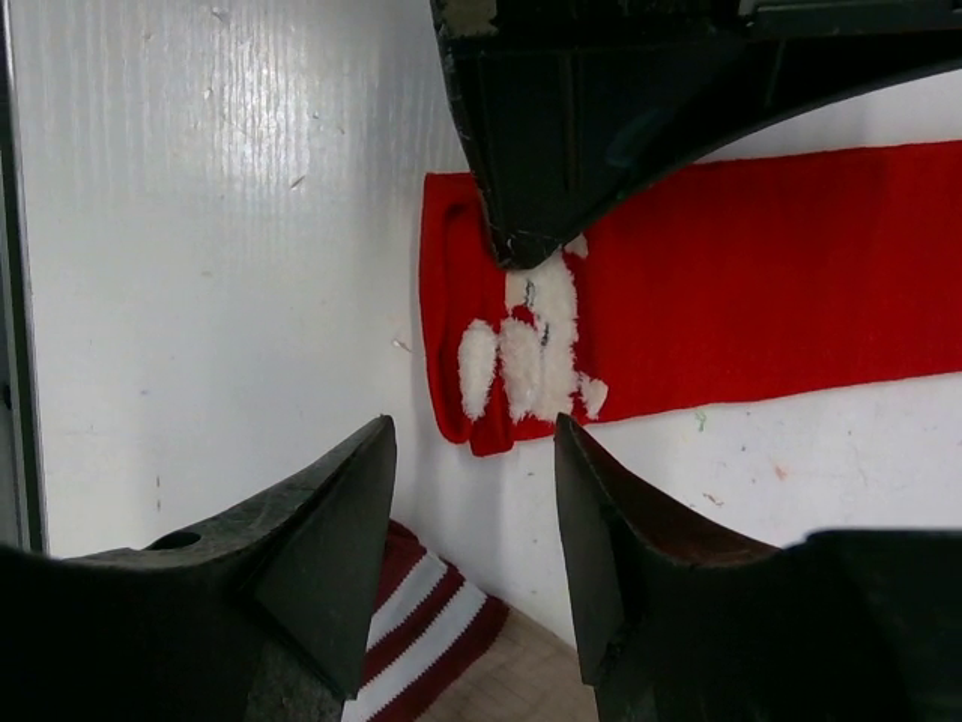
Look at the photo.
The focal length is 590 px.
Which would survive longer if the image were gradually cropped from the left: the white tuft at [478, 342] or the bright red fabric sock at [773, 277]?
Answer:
the bright red fabric sock
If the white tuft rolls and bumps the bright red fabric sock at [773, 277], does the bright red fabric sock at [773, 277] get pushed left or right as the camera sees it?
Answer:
right
